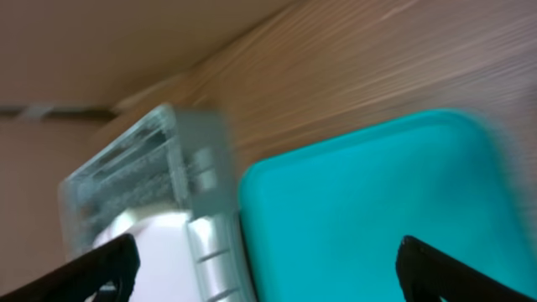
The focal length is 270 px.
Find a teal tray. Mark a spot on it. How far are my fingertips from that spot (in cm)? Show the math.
Where the fingertips would meet: pixel (265, 249), depth ≈ 9.5 cm
Teal tray: pixel (401, 179), depth ≈ 28.5 cm
Forward = object depth - fingertip depth = 28.5 - 9.5 = 19.0 cm
Right of the fingertips ≈ 14.3 cm
Down from the fingertips ≈ -0.4 cm
Distance = √(forward² + right² + down²) = √(19.0² + 14.3² + (-0.4)²) = 23.8 cm
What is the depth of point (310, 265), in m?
0.353
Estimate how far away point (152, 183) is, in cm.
46.5
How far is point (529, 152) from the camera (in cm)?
22.6
